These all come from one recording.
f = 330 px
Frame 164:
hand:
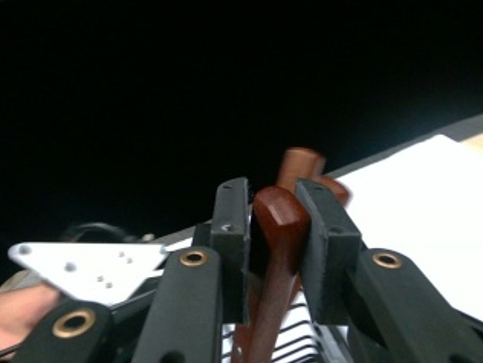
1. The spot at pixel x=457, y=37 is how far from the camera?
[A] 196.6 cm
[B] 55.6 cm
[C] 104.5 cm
[C] 104.5 cm
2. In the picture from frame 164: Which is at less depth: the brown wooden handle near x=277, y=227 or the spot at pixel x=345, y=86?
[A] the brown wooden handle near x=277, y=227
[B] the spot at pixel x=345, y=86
[A] the brown wooden handle near x=277, y=227
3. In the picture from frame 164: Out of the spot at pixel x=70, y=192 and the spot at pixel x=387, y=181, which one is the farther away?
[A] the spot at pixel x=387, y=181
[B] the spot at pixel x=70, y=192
[B] the spot at pixel x=70, y=192
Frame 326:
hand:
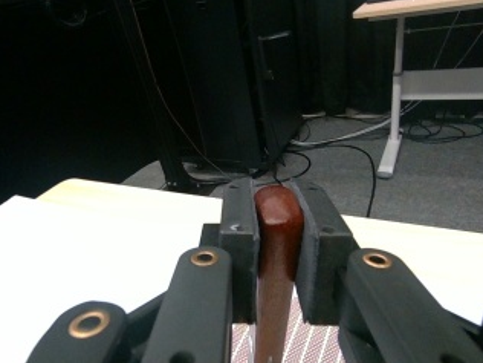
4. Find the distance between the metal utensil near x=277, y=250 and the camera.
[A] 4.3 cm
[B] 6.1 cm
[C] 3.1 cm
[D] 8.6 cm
[D] 8.6 cm
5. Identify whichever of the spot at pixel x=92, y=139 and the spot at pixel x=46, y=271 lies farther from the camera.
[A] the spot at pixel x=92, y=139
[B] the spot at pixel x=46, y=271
[A] the spot at pixel x=92, y=139
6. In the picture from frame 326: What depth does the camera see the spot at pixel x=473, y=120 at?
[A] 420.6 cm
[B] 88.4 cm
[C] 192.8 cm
[C] 192.8 cm
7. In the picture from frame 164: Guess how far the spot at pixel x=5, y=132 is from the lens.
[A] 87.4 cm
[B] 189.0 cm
[A] 87.4 cm
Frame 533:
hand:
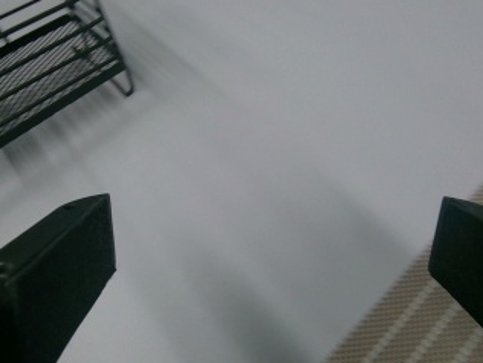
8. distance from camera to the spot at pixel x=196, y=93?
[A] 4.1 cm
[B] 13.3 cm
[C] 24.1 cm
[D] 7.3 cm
[C] 24.1 cm
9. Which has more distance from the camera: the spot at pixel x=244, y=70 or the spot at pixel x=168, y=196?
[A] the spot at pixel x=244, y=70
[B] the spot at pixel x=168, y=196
[A] the spot at pixel x=244, y=70
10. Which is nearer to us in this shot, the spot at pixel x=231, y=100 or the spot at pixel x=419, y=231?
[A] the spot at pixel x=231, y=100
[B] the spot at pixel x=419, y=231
[B] the spot at pixel x=419, y=231
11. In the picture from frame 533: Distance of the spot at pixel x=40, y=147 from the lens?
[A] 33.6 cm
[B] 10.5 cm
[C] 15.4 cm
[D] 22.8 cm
[D] 22.8 cm
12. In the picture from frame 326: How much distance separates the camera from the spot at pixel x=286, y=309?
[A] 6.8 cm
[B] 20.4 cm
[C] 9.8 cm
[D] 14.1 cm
[C] 9.8 cm
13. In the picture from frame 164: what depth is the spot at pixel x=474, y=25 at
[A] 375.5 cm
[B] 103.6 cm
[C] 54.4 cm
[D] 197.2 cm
[B] 103.6 cm
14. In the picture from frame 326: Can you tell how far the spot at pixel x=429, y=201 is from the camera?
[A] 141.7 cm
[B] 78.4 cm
[A] 141.7 cm
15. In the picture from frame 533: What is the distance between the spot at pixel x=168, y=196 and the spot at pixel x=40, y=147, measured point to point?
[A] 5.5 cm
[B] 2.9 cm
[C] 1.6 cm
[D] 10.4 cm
[D] 10.4 cm
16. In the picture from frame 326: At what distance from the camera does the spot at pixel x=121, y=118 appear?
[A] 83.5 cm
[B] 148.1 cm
[B] 148.1 cm
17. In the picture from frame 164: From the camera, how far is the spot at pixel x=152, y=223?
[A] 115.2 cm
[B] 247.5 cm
[A] 115.2 cm
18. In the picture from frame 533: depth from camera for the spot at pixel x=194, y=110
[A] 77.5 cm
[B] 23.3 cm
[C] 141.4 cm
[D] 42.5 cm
[B] 23.3 cm
